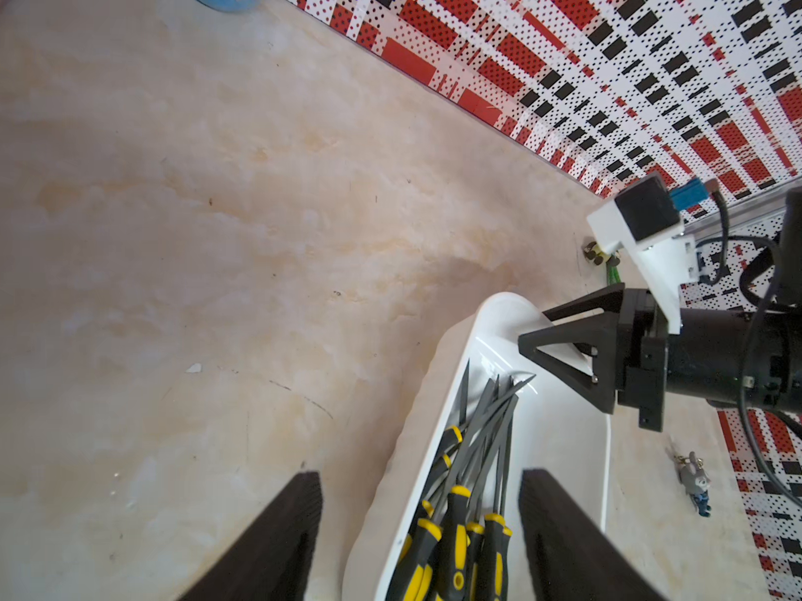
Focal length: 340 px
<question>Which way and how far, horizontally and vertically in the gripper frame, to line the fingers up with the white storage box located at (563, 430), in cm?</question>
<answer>right: 13.0, then down: 15.3</answer>
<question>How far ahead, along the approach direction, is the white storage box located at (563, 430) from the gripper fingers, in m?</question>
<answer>0.161</answer>
